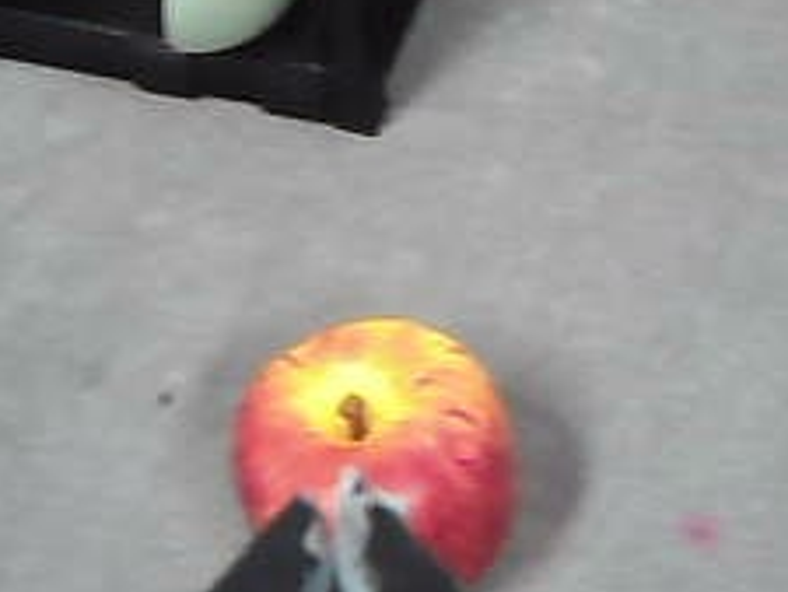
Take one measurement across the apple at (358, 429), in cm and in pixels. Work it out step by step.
Actual size ≈ 7.0 cm
Edges: (244, 399), (518, 472)
Size in the image = √((518 - 244)² + (472 - 399)²) = 284 px
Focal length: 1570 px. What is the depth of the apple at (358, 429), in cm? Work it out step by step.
Depth = focal length · actual size / size in the image = 1570 · 7.0 / 284 = 38.7 cm
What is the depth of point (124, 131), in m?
0.540
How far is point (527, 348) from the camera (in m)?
0.465
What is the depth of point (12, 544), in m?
0.443
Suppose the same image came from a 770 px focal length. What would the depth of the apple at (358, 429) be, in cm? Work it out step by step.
Depth = focal length · actual size / size in the image = 770 · 7.0 / 284 = 19.0 cm
